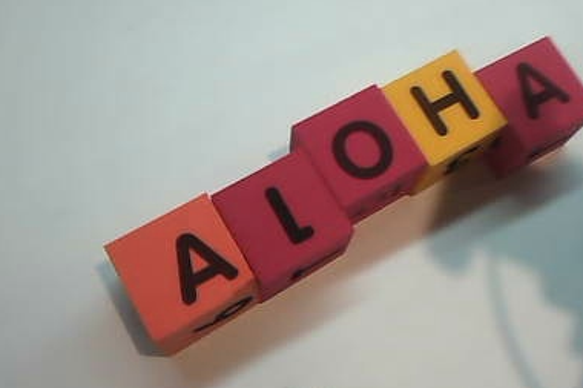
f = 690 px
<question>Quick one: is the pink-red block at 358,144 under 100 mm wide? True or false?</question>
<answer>true</answer>
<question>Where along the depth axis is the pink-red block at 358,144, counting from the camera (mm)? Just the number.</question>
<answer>348</answer>
